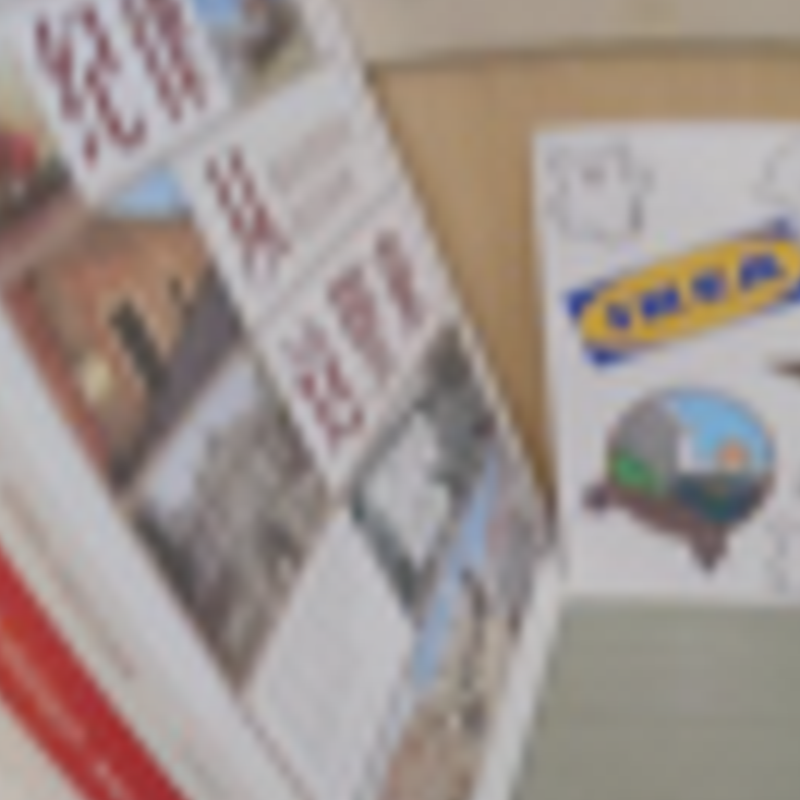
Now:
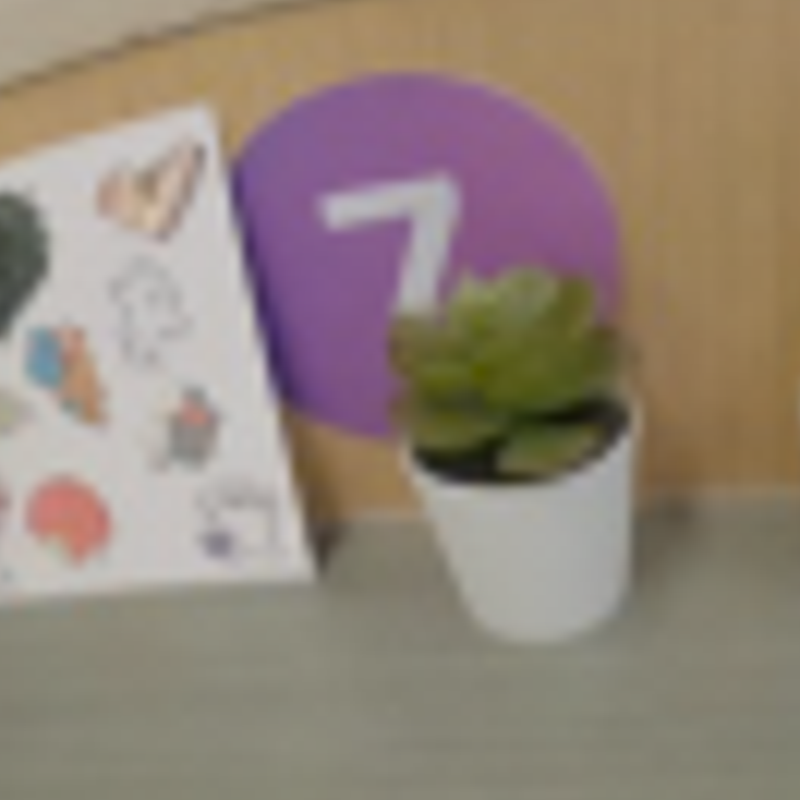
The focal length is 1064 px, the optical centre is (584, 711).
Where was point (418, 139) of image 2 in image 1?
out of view
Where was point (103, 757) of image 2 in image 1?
out of view
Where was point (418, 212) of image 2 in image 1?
out of view
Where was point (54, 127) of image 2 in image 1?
out of view
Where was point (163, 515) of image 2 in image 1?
out of view
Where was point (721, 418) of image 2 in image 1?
out of view
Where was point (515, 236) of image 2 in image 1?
out of view
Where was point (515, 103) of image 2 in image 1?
out of view
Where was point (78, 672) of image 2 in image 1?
out of view
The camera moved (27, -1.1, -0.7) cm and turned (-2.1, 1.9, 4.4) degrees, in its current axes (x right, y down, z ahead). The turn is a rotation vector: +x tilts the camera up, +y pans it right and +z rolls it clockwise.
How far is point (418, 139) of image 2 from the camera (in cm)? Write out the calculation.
In image 1: out of view, so can't triangulate
Depth ≈ 24.3 cm
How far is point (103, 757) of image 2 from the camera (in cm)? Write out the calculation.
In image 1: out of view, so can't triangulate
Depth ≈ 28.7 cm
